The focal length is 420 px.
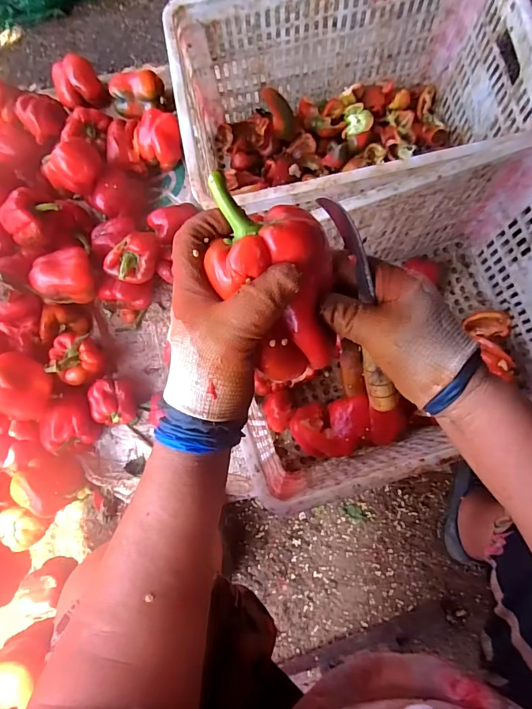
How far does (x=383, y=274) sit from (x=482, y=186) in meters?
0.442

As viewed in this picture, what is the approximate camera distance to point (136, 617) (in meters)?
0.255

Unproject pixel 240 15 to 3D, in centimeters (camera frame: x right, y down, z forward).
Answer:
(-4.0, -53.3, 66.3)

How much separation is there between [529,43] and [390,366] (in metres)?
0.596

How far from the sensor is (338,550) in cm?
75.4

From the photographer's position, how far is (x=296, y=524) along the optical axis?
2.529 ft

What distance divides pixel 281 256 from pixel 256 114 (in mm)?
726

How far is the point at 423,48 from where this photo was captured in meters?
0.793

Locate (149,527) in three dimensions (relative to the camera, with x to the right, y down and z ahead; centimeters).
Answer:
(-7.4, 11.0, 26.8)

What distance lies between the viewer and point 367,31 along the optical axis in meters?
0.738

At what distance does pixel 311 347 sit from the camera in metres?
0.306

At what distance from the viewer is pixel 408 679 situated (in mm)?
369

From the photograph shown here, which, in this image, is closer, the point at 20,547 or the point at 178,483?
the point at 178,483

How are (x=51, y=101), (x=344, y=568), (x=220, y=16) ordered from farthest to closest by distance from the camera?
(x=51, y=101) → (x=344, y=568) → (x=220, y=16)

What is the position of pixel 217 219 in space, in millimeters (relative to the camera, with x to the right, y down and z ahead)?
(-33, -93, 291)

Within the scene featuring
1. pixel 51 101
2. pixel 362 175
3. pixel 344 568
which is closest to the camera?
pixel 362 175

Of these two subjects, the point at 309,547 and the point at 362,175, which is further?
the point at 309,547

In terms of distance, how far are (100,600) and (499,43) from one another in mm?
873

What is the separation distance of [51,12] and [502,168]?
3.385 ft

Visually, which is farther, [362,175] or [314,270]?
[362,175]

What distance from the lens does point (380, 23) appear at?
0.727 meters

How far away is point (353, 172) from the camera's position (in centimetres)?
56.4

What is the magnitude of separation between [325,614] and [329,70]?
99.4 cm
